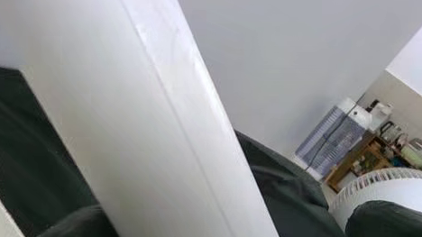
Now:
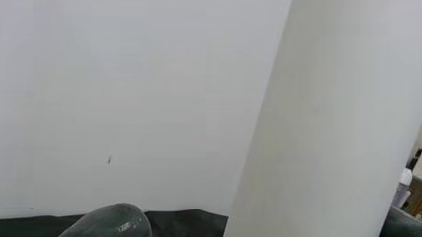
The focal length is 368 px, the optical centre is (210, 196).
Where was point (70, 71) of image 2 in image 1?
out of view
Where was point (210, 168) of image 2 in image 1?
hidden
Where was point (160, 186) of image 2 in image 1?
hidden
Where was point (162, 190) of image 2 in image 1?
hidden
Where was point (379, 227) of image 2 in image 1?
on the gripper
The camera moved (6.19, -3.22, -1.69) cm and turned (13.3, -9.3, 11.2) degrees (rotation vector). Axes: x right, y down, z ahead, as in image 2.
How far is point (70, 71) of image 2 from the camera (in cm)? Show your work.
In image 1: out of view, so can't triangulate
Depth ≈ 52.1 cm
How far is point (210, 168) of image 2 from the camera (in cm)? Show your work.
In image 1: hidden, so can't triangulate
Depth ≈ 83.9 cm
